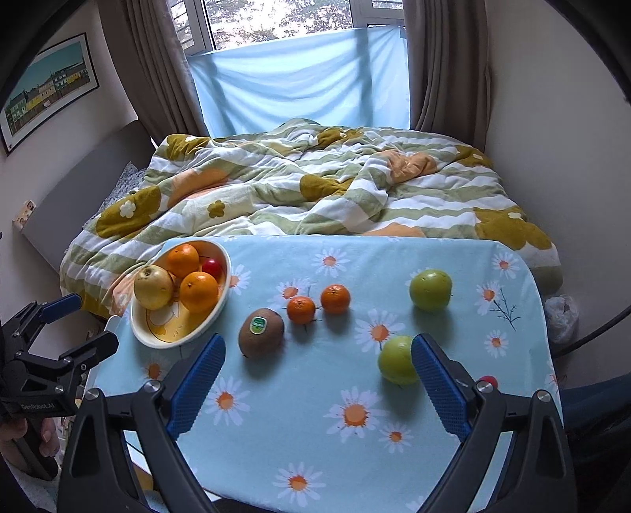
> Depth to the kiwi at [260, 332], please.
0.267 m
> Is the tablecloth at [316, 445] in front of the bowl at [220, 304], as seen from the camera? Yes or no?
yes
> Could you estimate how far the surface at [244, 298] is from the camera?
0.341 m
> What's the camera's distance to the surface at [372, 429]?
0.213 m
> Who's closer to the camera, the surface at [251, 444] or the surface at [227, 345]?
the surface at [251, 444]
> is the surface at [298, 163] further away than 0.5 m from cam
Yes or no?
yes
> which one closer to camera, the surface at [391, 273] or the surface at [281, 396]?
the surface at [281, 396]
